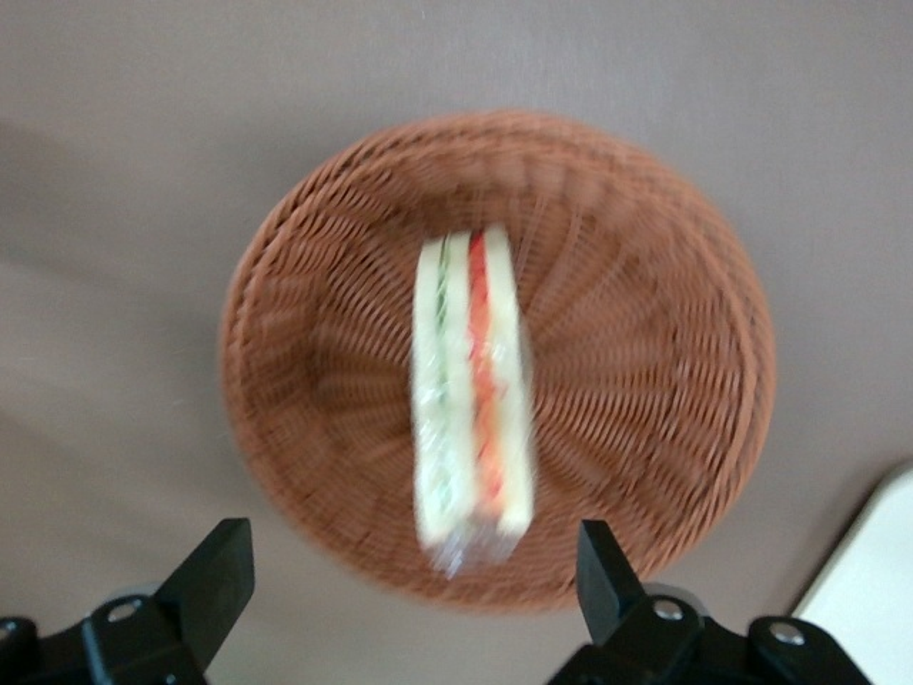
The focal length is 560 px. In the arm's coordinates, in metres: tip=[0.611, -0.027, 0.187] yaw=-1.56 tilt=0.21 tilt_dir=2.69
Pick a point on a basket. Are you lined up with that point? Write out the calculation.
Basket: pixel (638, 291)
Spot straight below the gripper: (449, 400)
Gap right in the image ≈ 0.097 m
Gap up in the image ≈ 0.029 m
Image right, in the arm's axes = (cos(yaw), sin(yaw)) = (cos(-1.56), sin(-1.56)) = (0.011, -1.000)
Image up, in the arm's axes = (-sin(yaw), cos(yaw)) = (1.000, 0.011)
Move = gap right × image right + gap up × image up = 0.097 × (0.011, -1.000) + 0.029 × (1.000, 0.011) = (0.030, -0.097) m
Goal = tip + move = (0.611, -0.027) + (0.030, -0.097) = (0.641, -0.124) m
Distance to move = √(0.030² + (-0.097)²) = 0.102 m
Lined up (within 0.02 m)? 0.102 ≥ 0.02, so no
